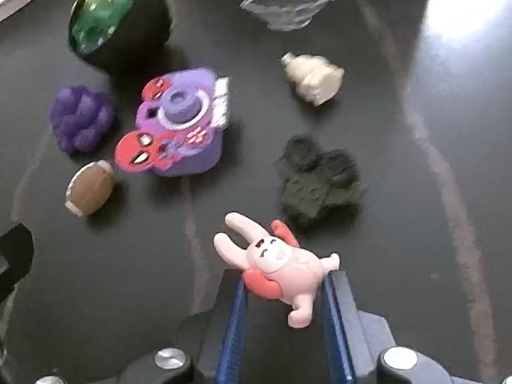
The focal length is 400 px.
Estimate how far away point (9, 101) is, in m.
0.24
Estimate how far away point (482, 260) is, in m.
0.16
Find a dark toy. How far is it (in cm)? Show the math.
Pixel: (321, 180)
Edge pixels: (283, 182), (358, 174)
Span in pixels = √((358 − 283)² + (182 − 174)²) = 75 px
True span ≈ 3.1 cm
Distance from the camera = focal length × true span / span in pixels = 400 × 3.1 / 75 = 16.5 cm
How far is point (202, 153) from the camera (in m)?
0.18
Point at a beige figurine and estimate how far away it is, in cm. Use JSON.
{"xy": [318, 79], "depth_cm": 19.3}
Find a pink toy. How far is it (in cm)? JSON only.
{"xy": [278, 268], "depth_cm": 11.4}
